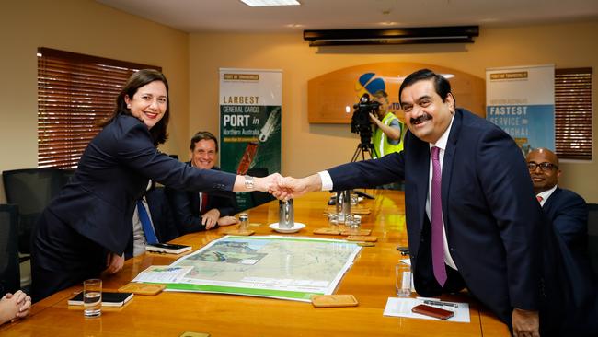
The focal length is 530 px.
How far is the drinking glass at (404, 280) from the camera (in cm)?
188.6
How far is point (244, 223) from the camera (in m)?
3.00
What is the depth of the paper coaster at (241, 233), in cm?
293.2
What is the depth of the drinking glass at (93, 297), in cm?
161.7
